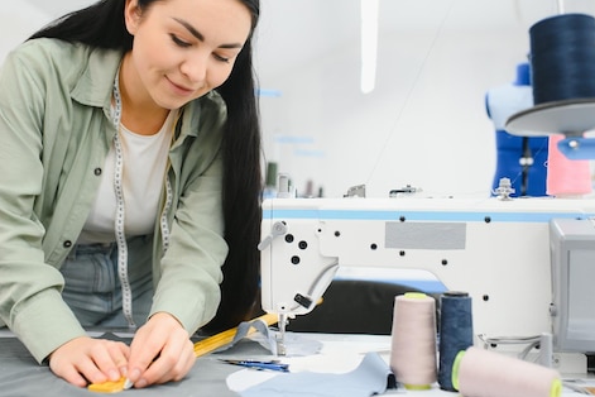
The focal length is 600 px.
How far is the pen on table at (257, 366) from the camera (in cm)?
101.2
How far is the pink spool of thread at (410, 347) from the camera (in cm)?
91.3
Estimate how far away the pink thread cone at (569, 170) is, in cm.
178.8
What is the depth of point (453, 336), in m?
0.90
